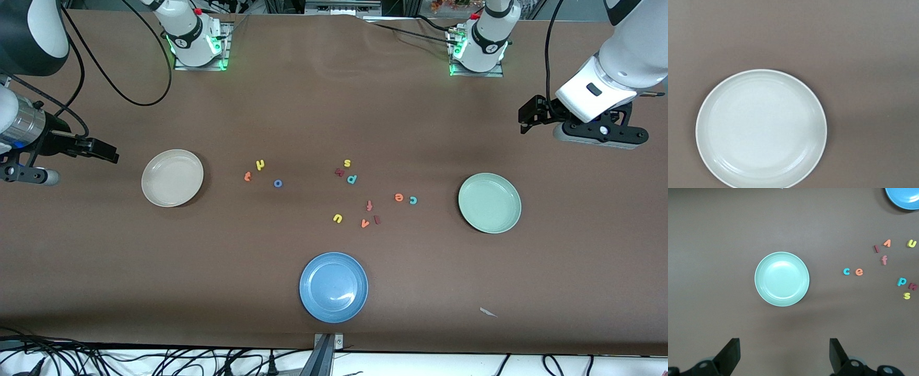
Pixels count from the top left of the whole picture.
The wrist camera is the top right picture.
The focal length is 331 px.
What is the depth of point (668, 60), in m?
0.494
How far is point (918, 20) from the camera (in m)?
0.480
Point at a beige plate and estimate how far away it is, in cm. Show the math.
Pixel: (761, 131)
Opposite edges: (695, 131), (826, 131)
Size in pixels = 826 - 695 = 131 px
True size ≈ 19.8 cm
Distance = focal length × true size / size in pixels = 331 × 19.8 / 131 = 50.0 cm
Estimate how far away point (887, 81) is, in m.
0.501
